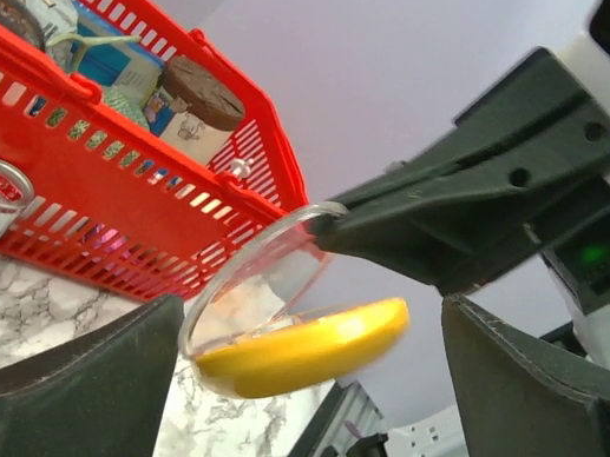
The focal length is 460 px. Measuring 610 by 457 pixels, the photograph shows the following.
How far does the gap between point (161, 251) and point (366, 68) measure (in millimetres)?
503

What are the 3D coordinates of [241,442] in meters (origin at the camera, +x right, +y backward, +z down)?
(-0.083, -0.595, 0.279)

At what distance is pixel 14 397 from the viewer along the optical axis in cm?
7.3

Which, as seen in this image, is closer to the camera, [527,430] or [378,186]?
[527,430]

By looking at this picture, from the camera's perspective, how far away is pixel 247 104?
73.9 centimetres

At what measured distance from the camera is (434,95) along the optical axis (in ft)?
2.592

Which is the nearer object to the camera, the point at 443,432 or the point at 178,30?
the point at 443,432

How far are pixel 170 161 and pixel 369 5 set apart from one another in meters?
0.555

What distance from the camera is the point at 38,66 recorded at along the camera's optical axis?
0.338 metres

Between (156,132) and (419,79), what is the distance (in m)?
0.449

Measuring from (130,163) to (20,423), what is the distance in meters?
0.383

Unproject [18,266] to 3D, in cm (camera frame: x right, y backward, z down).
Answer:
(-30.7, -50.8, 4.1)

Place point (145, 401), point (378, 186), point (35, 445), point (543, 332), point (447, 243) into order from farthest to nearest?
1. point (543, 332)
2. point (447, 243)
3. point (378, 186)
4. point (145, 401)
5. point (35, 445)

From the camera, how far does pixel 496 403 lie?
9.8 cm

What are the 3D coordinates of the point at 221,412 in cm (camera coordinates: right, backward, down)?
(-10.9, -59.9, 24.1)

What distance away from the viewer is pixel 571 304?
356mm

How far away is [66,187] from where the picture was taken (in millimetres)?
437

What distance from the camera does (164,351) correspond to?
0.443 ft

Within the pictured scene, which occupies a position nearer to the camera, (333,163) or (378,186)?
(378,186)

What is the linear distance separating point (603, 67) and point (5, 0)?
0.468 m

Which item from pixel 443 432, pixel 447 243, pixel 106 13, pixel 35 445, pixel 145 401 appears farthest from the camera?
pixel 106 13

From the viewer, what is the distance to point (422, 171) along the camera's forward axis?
176mm

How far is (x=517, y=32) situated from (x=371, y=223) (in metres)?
0.726
